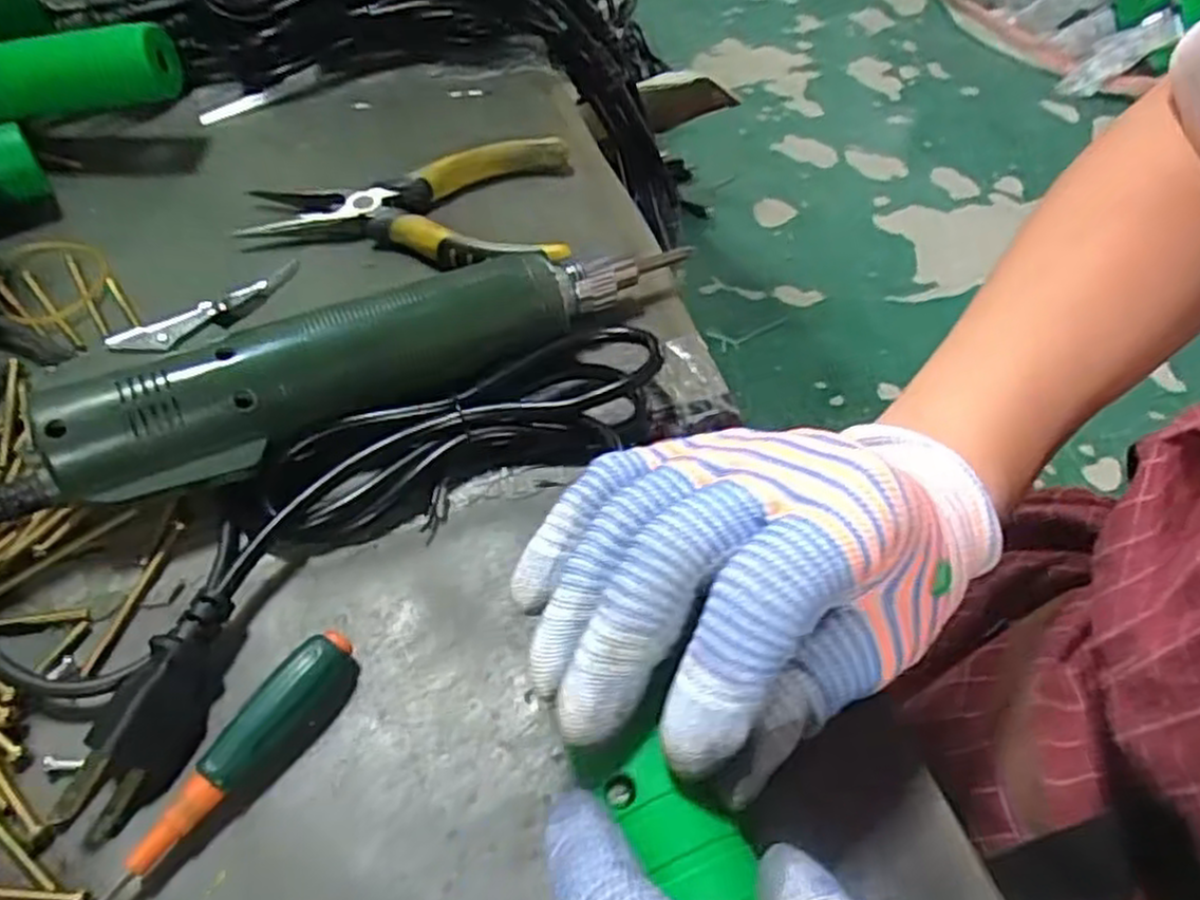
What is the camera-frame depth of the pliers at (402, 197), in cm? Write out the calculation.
Opposite edges: (250, 195), (571, 172)
True span across the line of sight ≈ 15.2 cm
Span in pixels = √((571 − 250)² + (195 − 172)²) = 322 px
Focal length ≈ 820 px
Depth = focal length × true span / span in pixels = 820 × 15.2 / 322 = 38.7 cm
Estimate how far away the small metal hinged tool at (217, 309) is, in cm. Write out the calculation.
Opposite edges: (105, 347), (299, 267)
True span across the line of sight ≈ 7.3 cm
Span in pixels = √((299 − 105)² + (347 − 267)²) = 210 px
Depth = focal length × true span / span in pixels = 820 × 7.3 / 210 = 28.5 cm
